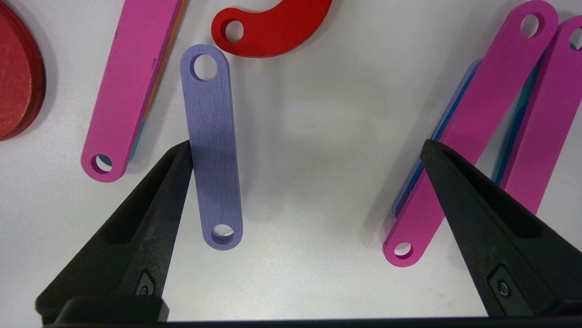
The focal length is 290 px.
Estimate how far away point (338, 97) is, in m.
0.138
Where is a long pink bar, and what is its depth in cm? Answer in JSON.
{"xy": [556, 96], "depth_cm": 12.7}
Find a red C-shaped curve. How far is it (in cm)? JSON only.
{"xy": [279, 28], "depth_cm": 12.5}
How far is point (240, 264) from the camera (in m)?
0.161
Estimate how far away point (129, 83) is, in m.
0.126
